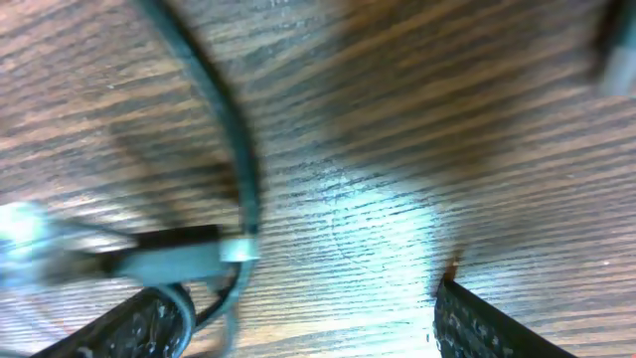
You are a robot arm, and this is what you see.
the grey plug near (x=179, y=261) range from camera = 9 cm
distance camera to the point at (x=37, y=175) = 9 cm
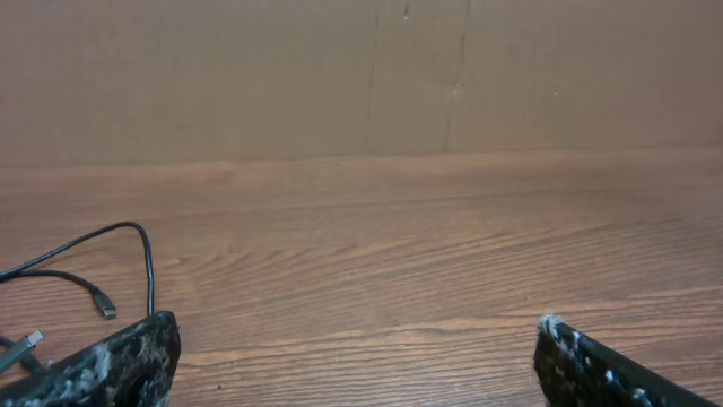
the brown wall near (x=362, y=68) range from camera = 57 cm
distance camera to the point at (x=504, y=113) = 66 cm
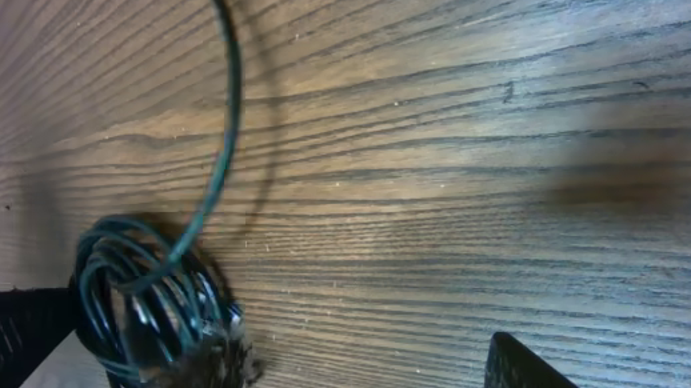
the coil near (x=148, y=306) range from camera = 22 cm
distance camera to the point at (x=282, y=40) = 16 cm
